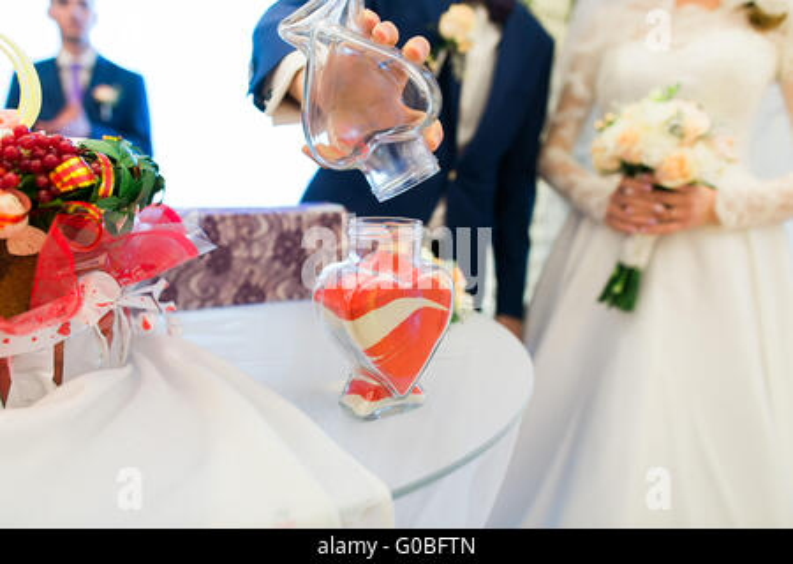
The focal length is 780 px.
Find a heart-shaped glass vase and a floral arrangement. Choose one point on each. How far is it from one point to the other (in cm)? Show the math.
Heart-shaped glass vase: pixel (385, 314), depth ≈ 73.2 cm
Floral arrangement: pixel (661, 157), depth ≈ 125.4 cm
Difference in the image plane ≈ 49.3 cm
Depth difference = 125.4 - 73.2 = 52.2 cm
Straight-line distance = sqrt(difference in the image plane^2 + depth difference^2) = sqrt(49.3^2 + 52.2^2) = 71.8 cm
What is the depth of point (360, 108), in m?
0.769
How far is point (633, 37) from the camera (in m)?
1.427
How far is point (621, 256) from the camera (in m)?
1.391
